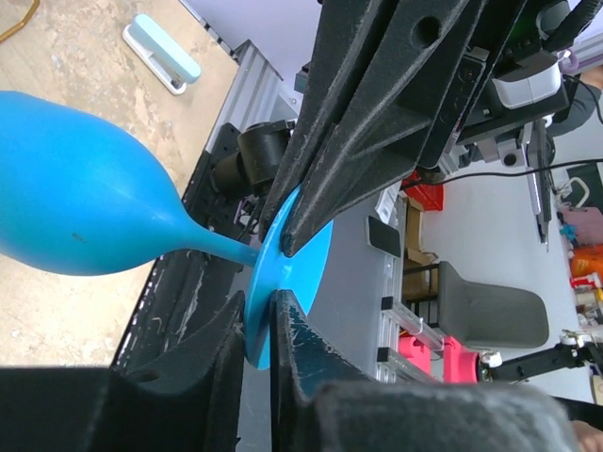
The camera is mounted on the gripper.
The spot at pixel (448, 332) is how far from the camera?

2145 millimetres.

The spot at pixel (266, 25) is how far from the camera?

699 millimetres.

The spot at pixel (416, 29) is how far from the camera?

127 millimetres.

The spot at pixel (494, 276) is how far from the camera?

2518 millimetres.

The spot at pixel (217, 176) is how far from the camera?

568 millimetres.

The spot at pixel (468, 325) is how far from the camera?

2337 millimetres.

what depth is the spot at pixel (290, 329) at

106 millimetres.

